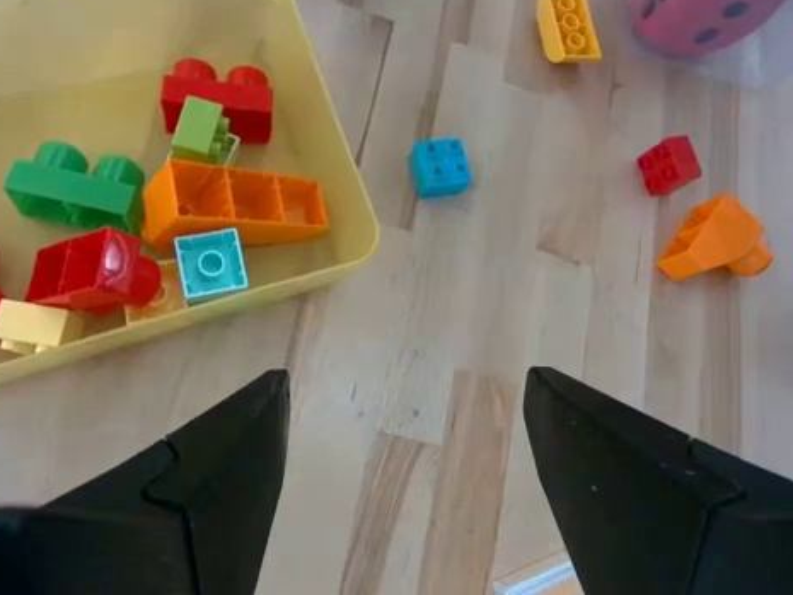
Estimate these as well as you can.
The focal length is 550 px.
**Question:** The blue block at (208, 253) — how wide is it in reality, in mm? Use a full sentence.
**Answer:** The blue block at (208, 253) is roughly 32 millimeters across.

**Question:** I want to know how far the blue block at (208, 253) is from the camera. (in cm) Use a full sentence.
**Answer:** The estimated depth of the blue block at (208, 253) from the camera is 28.7 centimeters.

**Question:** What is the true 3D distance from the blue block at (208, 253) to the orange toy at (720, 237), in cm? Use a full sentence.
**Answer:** Going straight from the blue block at (208, 253) to the orange toy at (720, 237) covers 33.8 centimeters.

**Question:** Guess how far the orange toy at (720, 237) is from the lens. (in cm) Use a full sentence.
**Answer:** The camera sees the orange toy at (720, 237) at a depth of 37.6 centimeters.

